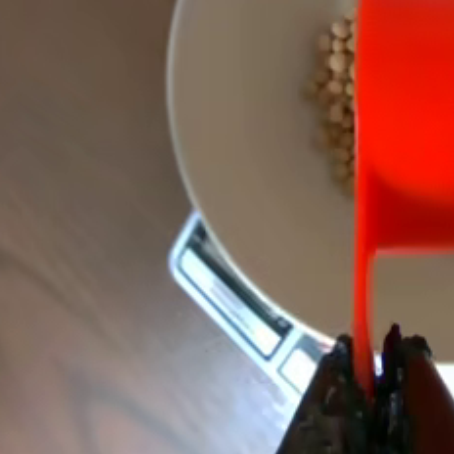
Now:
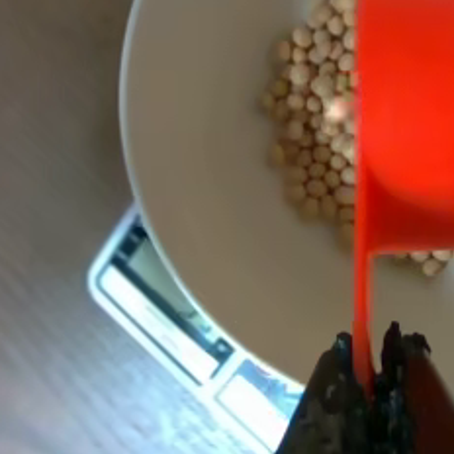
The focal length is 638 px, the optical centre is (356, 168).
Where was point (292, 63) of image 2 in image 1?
[332, 53]
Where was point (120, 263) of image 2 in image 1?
[195, 246]
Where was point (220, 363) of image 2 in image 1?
[281, 337]
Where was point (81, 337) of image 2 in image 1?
[166, 315]
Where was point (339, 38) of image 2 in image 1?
hidden
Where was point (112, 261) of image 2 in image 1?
[189, 244]
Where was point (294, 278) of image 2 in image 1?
[330, 249]
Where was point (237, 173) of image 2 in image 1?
[281, 154]
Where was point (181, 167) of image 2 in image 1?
[224, 146]
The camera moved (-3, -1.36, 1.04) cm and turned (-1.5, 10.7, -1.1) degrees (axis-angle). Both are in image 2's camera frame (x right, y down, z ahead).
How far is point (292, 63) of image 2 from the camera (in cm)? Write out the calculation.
In image 1: (332, 53)
Lens distortion: small
Corrected for the turn = (332, 53) rotated by (1.5, -10.7, 1.1) degrees = (212, 31)
Parallax in x = 212 - 292 = -80 px
Pixels from centre = 212 - 356 = -144 px
Depth = (focal length · move right - pixels from centre · move ahead) / parallax = (638 · (-3) - (-144) · 1.04) / (-80) = (-1914 - (-149.76)) / (-80) = -1764.24 / (-80) = 22.1 cm
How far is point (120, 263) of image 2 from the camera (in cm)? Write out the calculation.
In image 1: (195, 246)
Lens distortion: small
Corrected for the turn = (195, 246) rotated by (1.5, -10.7, 1.1) degrees = (60, 229)
Parallax in x = 60 - 120 = -60 px
Pixels from centre = 60 - 356 = -296 px
Depth = (focal length · move right - pixels from centre · move ahead) / parallax = (638 · (-3) - (-296) · 1.04) / (-60) = (-1914 - (-307.84)) / (-60) = -1606.16 / (-60) = 26.8 cm
